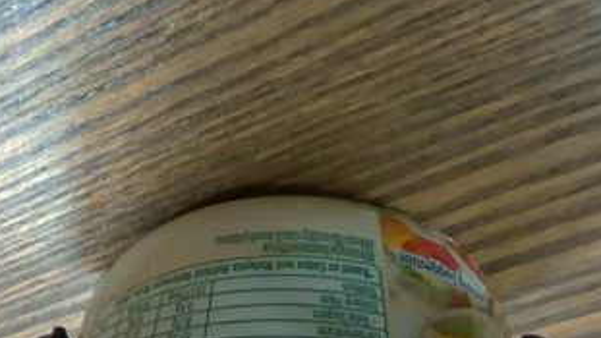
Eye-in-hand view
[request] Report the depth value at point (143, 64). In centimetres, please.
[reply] 7.8 cm
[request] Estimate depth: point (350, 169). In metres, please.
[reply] 0.089 m
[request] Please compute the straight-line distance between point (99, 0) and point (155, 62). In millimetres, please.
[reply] 10 mm
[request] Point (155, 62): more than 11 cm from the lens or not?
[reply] no
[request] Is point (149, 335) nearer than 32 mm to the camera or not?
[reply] no
